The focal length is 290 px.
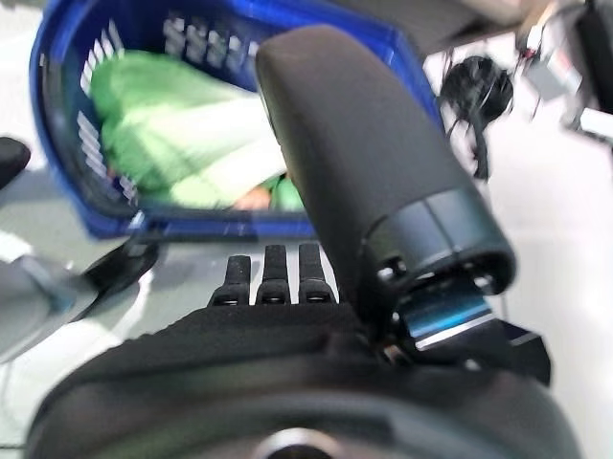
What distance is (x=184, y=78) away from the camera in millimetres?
353

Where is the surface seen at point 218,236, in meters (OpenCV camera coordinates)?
(-0.078, 0.011, 0.270)

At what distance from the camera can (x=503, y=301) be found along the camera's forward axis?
875 mm

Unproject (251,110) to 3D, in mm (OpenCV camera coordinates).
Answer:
(-78, -174, 439)

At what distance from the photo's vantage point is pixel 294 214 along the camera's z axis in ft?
0.983

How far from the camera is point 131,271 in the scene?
0.531m

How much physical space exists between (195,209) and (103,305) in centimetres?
40.6

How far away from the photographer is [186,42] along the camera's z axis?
380mm

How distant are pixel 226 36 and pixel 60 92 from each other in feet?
0.693

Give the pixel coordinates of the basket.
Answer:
(58, 106)

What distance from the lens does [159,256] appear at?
582 mm

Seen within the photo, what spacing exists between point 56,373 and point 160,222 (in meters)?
0.441

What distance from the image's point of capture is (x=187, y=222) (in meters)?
0.267

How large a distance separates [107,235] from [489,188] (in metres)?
1.009

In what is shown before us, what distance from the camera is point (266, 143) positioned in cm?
46.0
